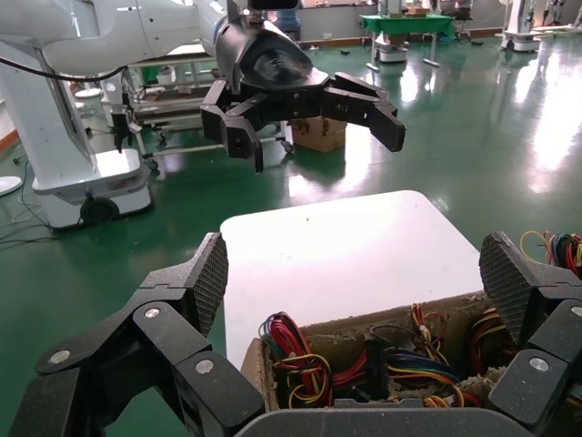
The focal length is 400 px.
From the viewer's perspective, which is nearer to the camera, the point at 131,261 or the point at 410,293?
the point at 410,293

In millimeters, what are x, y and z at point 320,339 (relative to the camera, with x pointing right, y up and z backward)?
(30, -119, -387)

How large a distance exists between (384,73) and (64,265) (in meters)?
4.49

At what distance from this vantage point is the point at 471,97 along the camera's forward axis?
13.492ft

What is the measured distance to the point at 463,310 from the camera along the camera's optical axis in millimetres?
396

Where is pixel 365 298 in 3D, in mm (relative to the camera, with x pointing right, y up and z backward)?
(148, -158, -776)

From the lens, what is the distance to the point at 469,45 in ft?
21.65

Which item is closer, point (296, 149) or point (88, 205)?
point (88, 205)

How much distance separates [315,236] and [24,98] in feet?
5.84

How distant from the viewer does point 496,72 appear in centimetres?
499.7

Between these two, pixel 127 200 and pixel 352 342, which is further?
pixel 127 200

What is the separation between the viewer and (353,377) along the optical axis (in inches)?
14.20

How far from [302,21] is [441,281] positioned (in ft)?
22.00

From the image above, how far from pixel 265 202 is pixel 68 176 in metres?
1.09

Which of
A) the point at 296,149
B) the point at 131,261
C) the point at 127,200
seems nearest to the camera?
the point at 131,261

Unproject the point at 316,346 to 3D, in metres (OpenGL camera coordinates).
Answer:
(0.026, -0.126, -0.389)

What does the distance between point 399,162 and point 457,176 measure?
0.44 metres

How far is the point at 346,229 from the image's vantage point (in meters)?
0.99

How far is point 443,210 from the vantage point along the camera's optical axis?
2.30 metres

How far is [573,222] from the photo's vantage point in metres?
2.10

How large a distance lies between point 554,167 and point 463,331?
288.5cm

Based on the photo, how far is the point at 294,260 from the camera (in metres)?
0.90

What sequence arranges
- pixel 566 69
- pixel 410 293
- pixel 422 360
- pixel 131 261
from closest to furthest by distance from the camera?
pixel 422 360
pixel 410 293
pixel 131 261
pixel 566 69
